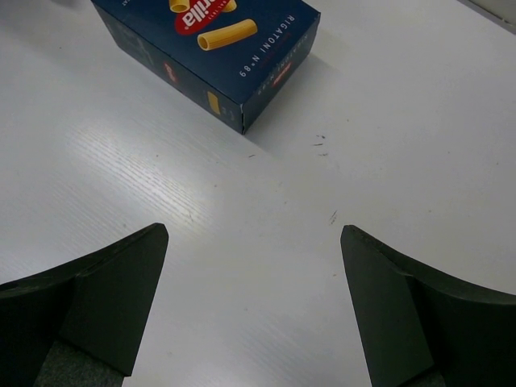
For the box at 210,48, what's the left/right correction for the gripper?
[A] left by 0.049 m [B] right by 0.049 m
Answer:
A
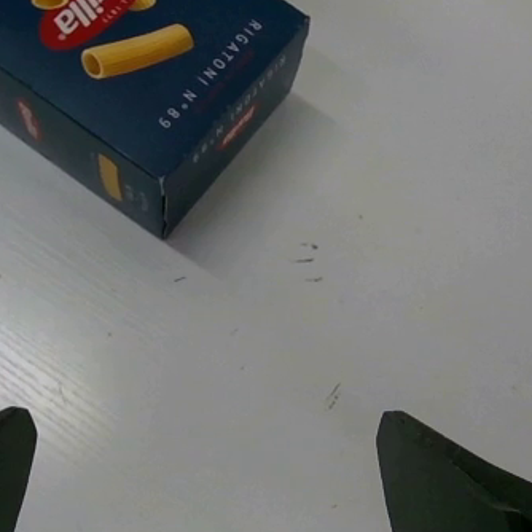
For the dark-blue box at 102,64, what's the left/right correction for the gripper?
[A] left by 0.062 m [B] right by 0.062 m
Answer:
A
